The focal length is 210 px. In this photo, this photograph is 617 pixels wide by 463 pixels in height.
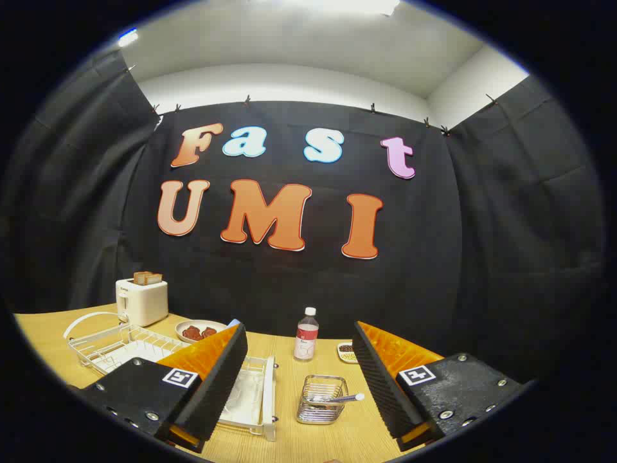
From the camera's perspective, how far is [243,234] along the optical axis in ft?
2.607

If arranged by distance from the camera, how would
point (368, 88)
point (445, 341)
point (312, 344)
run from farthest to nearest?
1. point (368, 88)
2. point (445, 341)
3. point (312, 344)

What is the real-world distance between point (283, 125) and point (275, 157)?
9.02 inches

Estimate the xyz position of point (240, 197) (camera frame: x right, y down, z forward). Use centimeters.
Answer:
(-27.9, -16.4, 82.3)

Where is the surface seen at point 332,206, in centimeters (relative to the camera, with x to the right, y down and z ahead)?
(9.6, -11.6, 82.5)

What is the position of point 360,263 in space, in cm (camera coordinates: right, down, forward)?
(20.2, 14.1, 78.4)

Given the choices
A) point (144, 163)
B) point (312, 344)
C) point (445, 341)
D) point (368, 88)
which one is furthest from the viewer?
point (368, 88)

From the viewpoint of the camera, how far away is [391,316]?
0.746m

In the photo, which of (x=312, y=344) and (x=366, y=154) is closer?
(x=312, y=344)

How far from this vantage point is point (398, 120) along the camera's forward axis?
0.950 m

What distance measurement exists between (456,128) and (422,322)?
1259mm

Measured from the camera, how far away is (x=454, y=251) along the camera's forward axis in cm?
80.1

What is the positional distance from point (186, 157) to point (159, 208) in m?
0.318

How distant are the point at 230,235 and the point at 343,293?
511 millimetres

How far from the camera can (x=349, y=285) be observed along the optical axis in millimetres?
767

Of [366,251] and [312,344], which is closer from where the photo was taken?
[312,344]

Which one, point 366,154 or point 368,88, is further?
point 368,88

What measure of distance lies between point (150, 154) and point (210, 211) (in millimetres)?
619

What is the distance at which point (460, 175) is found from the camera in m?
0.882

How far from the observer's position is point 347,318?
740 millimetres

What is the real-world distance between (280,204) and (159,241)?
0.587 metres

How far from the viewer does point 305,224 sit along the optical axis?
0.808m

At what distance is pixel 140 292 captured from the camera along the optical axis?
44.1cm
